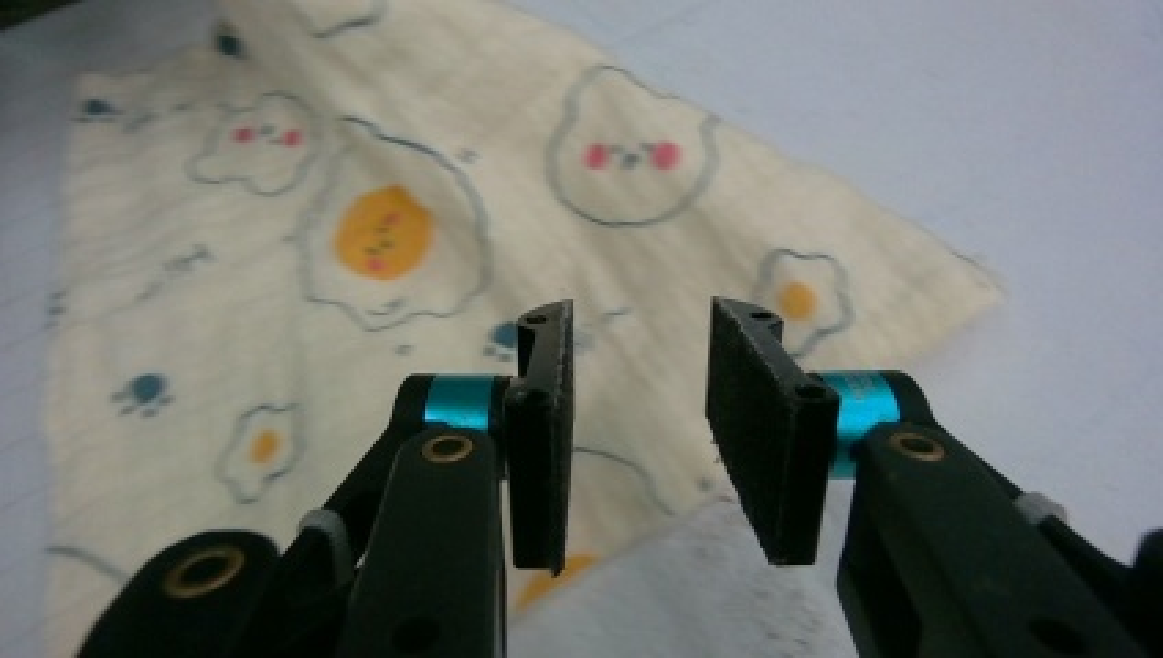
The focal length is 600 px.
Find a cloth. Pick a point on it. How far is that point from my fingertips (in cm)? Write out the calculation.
Where the fingertips would meet: pixel (627, 363), depth: about 11.2 cm
Cloth: pixel (393, 171), depth: about 22.0 cm
Forward = object depth - fingertip depth = 22.0 - 11.2 = 10.8 cm
Right of the fingertips: about -7.8 cm
Down from the fingertips: about -6.5 cm
Distance = sqrt(forward^2 + right^2 + down^2) = sqrt(10.8^2 + (-7.8)^2 + (-6.5)^2) = 14.8 cm
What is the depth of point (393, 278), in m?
0.20
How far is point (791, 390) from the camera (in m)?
0.07
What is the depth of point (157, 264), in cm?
20.8
